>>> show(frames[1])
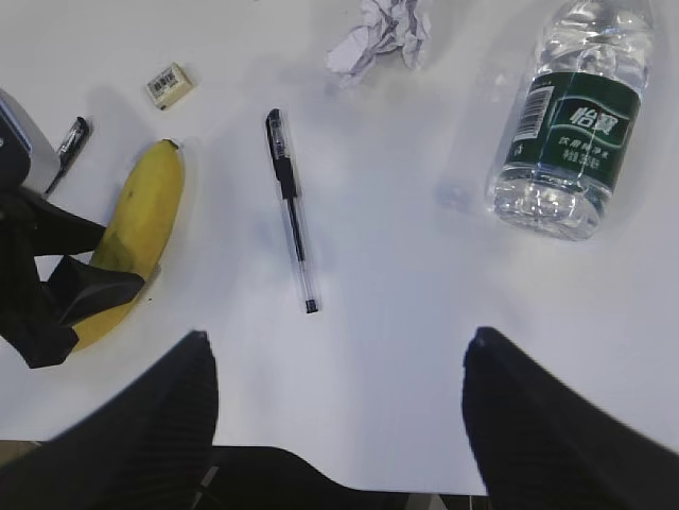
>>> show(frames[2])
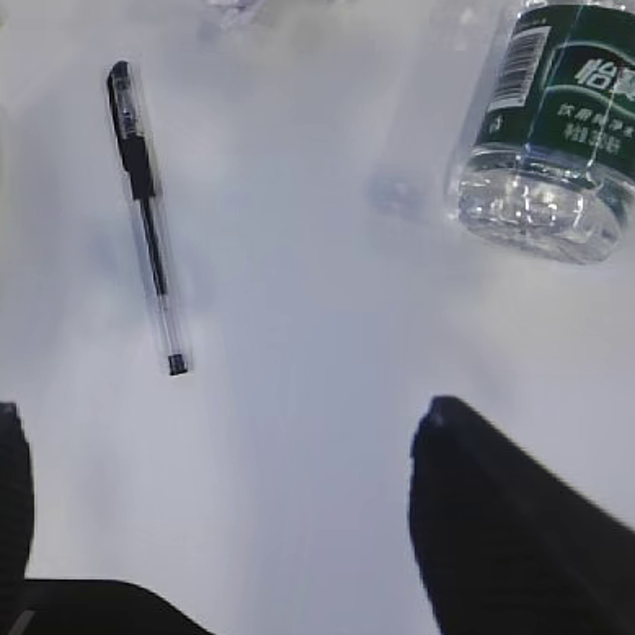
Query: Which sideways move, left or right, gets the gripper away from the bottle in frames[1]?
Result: left
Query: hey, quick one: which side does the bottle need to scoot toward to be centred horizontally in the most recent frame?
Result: left
